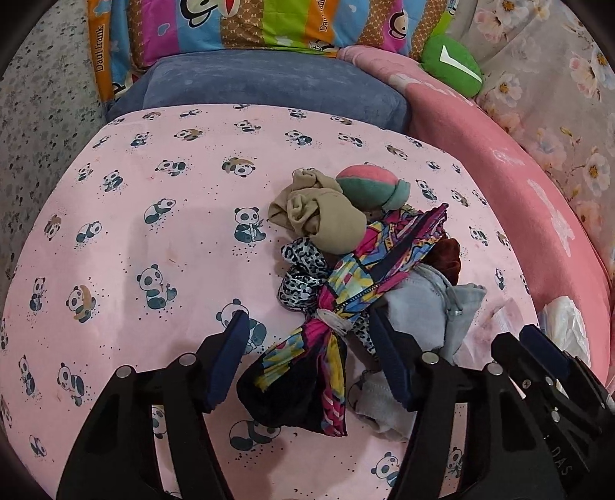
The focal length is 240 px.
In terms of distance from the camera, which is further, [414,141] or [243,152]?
[414,141]

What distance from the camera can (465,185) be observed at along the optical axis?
329mm

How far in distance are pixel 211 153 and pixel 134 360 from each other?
0.216 m

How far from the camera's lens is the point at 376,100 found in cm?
53.5

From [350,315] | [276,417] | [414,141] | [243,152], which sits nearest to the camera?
[276,417]

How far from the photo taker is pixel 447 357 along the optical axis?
13.5cm

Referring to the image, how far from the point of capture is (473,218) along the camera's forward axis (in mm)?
279

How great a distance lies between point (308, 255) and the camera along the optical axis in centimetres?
14.3

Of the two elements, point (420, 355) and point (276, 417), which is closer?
point (420, 355)

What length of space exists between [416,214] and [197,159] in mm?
225

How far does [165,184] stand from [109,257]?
9.0 cm

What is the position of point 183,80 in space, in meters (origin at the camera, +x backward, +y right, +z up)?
(-0.345, -0.258, 0.351)

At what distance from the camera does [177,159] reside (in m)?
0.219

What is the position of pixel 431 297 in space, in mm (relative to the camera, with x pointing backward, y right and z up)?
(-134, 78, -30)

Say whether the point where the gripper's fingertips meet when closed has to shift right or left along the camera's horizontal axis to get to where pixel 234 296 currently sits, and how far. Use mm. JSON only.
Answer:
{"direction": "left", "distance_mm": 50}

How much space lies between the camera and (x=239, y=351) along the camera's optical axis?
0.098 m

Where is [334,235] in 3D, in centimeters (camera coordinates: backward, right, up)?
(-13.0, 1.4, 0.8)

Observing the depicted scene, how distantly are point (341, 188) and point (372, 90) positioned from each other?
553mm

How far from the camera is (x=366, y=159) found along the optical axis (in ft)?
0.909

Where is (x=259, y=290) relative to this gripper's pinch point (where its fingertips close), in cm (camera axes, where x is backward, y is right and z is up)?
(-3.1, -3.4, 0.6)

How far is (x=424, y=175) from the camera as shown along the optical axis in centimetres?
29.8

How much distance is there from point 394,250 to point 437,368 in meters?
0.090

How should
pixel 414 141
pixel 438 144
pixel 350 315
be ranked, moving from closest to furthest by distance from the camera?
pixel 350 315 < pixel 414 141 < pixel 438 144

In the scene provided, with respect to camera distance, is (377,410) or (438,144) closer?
(377,410)

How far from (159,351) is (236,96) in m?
0.447

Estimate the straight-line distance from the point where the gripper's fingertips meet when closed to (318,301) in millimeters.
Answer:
10

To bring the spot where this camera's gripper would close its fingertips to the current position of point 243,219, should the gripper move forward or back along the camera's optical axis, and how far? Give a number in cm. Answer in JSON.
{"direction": "forward", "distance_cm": 5.9}
